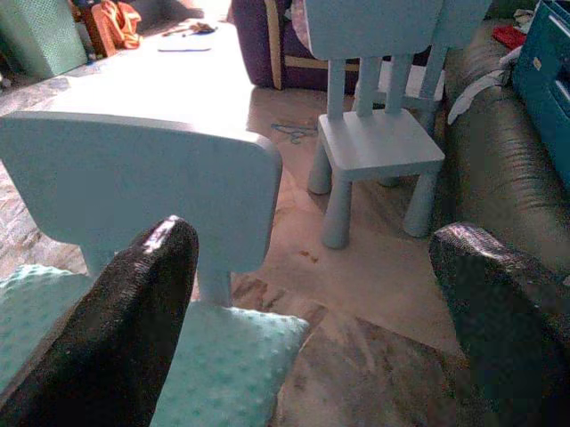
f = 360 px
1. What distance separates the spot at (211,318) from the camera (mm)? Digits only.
450
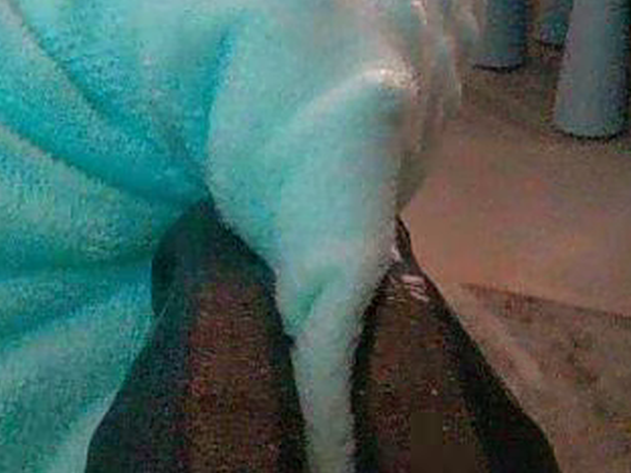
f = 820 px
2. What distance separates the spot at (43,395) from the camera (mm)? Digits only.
92
